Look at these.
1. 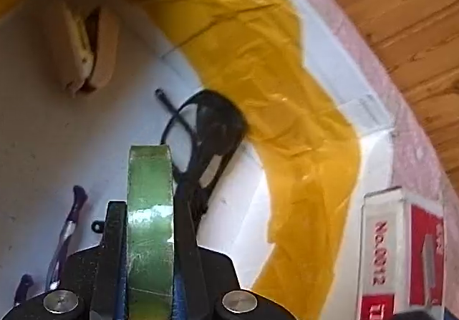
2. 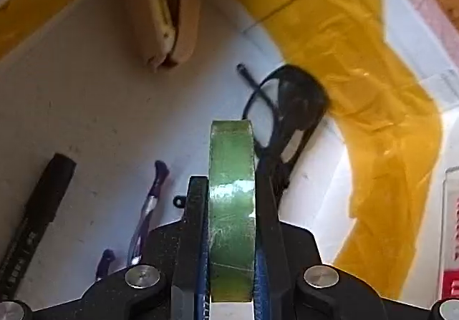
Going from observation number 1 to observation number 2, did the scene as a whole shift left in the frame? no
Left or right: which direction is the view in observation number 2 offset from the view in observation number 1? left
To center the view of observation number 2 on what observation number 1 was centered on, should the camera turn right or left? right
